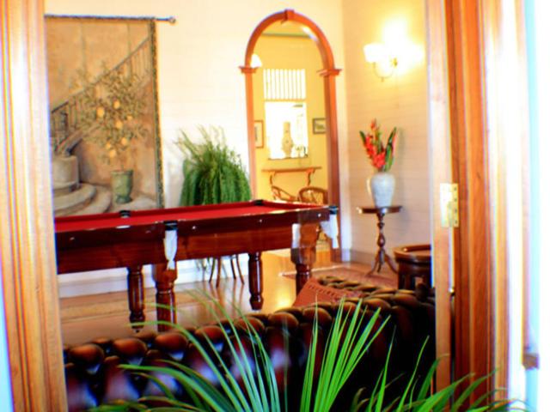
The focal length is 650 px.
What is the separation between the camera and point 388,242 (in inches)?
279

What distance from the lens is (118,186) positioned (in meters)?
6.40

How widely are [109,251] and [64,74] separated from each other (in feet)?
9.25

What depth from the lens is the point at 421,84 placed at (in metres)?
6.32

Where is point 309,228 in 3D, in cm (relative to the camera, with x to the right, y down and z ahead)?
(25, 17, 474)

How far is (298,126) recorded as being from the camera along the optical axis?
11102 millimetres

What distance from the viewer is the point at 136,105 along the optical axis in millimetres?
6469

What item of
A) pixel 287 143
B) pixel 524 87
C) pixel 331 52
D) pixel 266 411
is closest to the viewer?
pixel 266 411

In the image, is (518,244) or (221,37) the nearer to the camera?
(518,244)

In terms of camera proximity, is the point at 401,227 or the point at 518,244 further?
the point at 401,227

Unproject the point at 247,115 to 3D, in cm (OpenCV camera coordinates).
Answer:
(-29, -99, 705)

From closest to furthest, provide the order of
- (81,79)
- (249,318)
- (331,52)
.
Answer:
(249,318)
(81,79)
(331,52)

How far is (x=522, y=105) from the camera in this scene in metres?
1.60

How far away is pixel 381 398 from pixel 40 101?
841mm

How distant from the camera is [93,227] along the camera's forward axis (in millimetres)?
4180

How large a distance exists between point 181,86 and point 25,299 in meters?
5.74

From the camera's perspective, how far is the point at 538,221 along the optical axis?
1.60 metres

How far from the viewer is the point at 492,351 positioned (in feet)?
5.45

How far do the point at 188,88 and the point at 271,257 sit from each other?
2595 mm

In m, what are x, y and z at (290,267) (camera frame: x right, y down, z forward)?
(0.17, 0.71, 7.45)

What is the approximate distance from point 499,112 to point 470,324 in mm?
553

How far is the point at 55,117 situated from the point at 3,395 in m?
5.38

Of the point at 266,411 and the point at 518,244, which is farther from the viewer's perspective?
the point at 518,244
